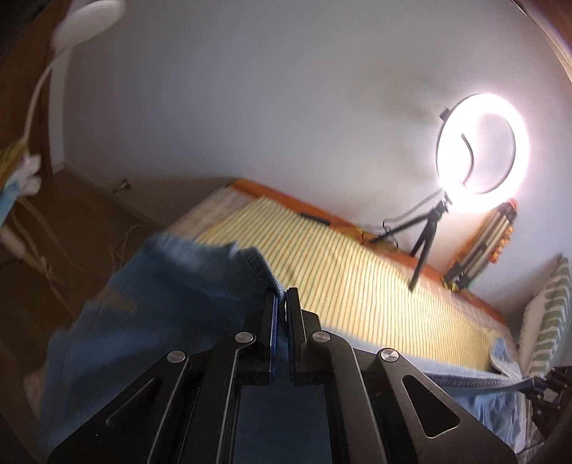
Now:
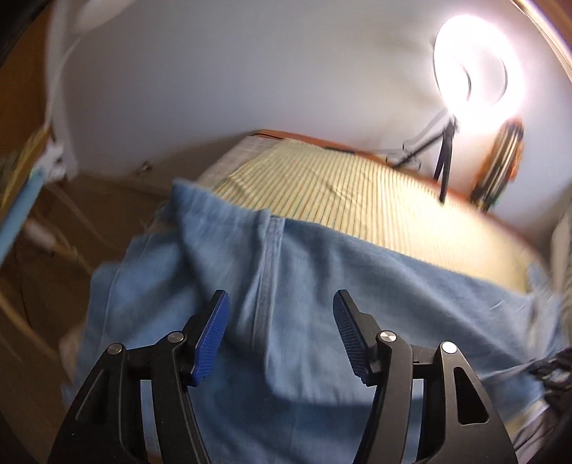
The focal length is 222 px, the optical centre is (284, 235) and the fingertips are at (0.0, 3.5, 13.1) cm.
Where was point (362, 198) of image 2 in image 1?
[322, 290]
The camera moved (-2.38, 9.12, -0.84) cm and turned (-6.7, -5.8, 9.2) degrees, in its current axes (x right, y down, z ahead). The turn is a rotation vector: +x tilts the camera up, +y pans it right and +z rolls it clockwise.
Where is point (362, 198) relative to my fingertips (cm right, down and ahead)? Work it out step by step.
Match in image 1: (322, 290)
Lens distortion: small
Without the rotation = (322, 290) rotated by (6.7, 5.8, -9.2) degrees = (351, 256)
Shift in y = 256 - 198 = 58 px
Pixels from centre = 256 - 235 = 21 px
Depth = (focal length * move down - pixels from centre * move ahead) / shift = (222 * 9.12 - 21 * (-0.84)) / 58 = (2024.64 - (-17.64)) / 58 = 2042.28 / 58 = 35.2 cm
Right of the camera ≈ 13.1 cm
Down from the camera ≈ -6.2 cm
Offset = (right, down, depth) - fingertips = (13.1, -6.2, 35.2) - (0.0, 3.5, 13.1) = (13.1, -9.7, 22.1) cm
Between the fingers? no
